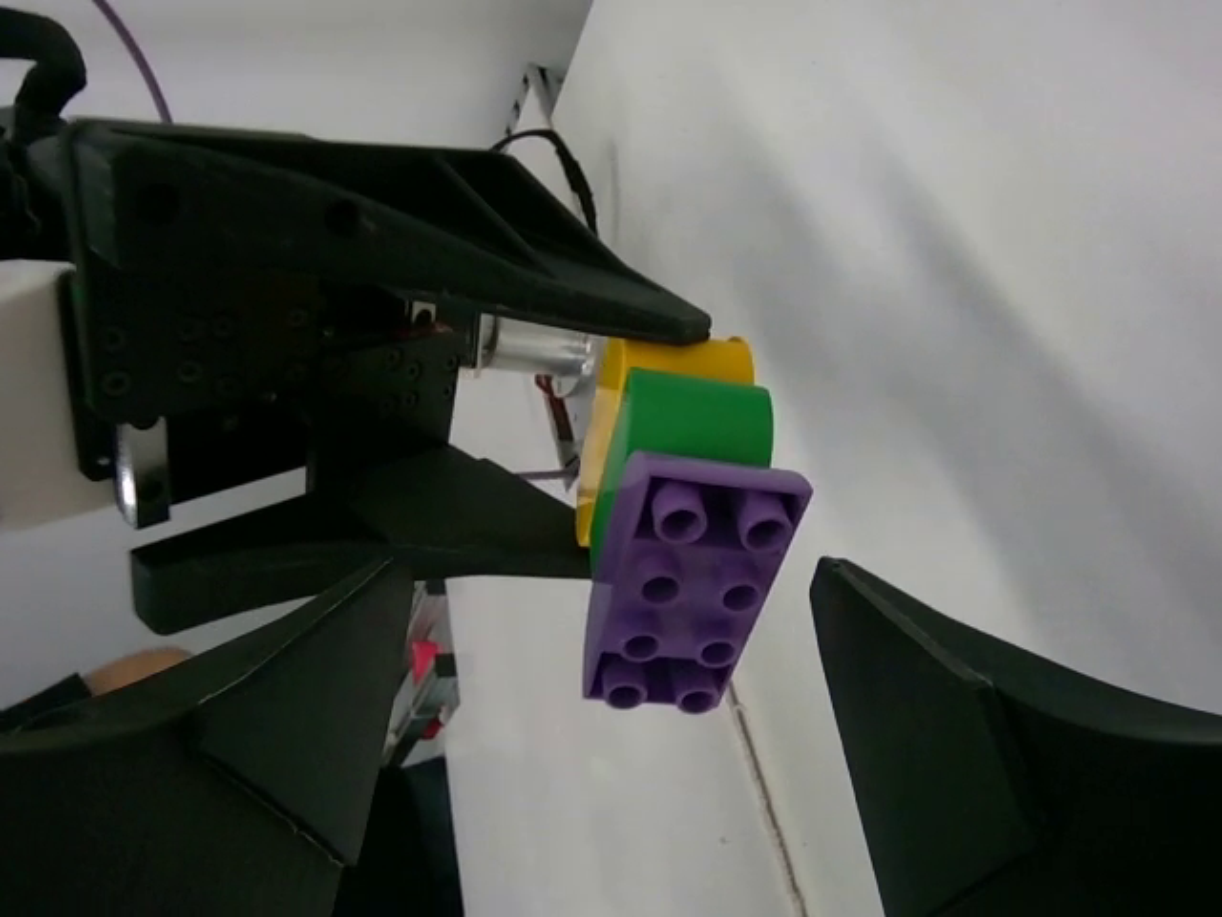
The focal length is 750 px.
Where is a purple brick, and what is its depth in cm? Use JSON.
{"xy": [697, 539], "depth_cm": 14.4}
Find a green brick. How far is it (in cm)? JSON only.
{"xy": [673, 415], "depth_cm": 15.3}
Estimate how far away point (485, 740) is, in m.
0.805
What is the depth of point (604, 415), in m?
0.183
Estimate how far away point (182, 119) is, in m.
0.740
